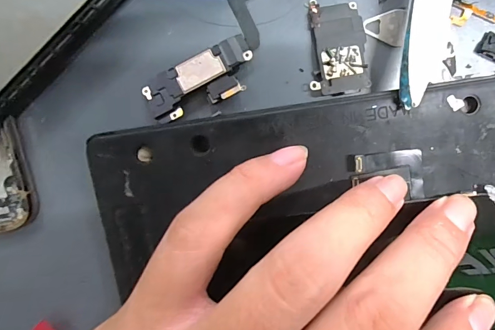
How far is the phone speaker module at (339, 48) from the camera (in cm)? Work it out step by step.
Opposite edges: (335, 4), (345, 94)
Real size ≈ 3.5 cm
Size in pixels = √((345 - 335)² + (94 - 4)²) = 91 px
Focal length ≈ 350 px
Depth = focal length · real size / size in pixels = 350 · 3.5 / 91 = 13.5 cm
